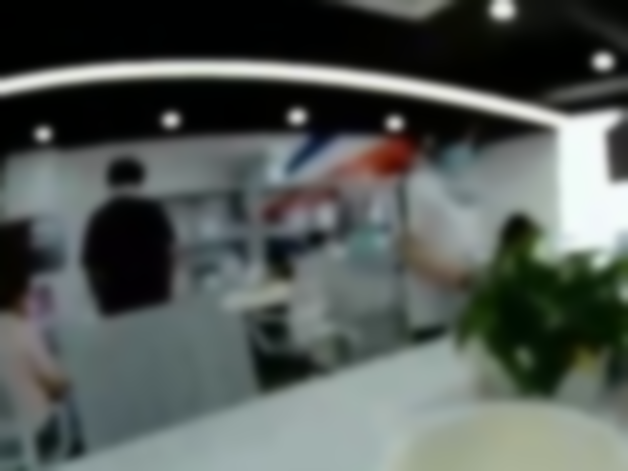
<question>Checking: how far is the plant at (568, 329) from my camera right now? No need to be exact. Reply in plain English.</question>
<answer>Estimated at 2 feet.</answer>
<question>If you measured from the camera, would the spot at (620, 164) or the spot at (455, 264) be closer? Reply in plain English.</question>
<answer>The spot at (455, 264), by the look of it.</answer>
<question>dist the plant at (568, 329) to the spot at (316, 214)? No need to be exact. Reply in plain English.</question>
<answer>It comes to 17 feet.</answer>
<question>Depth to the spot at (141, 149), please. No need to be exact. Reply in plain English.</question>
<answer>Close to 16 feet.</answer>
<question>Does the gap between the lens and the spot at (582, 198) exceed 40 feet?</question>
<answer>Nope.</answer>
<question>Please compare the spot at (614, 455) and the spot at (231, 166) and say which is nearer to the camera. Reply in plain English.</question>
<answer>The spot at (614, 455), it seems.</answer>
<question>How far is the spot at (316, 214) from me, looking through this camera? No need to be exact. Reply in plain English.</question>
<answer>Approximately 19 feet.</answer>
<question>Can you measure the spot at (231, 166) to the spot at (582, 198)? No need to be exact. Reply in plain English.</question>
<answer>That's roughly 15 feet.</answer>
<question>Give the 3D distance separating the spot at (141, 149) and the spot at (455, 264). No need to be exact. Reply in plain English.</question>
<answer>~14 feet</answer>
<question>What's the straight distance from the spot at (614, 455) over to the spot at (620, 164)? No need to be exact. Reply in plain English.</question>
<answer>That's roughly 7 feet.</answer>
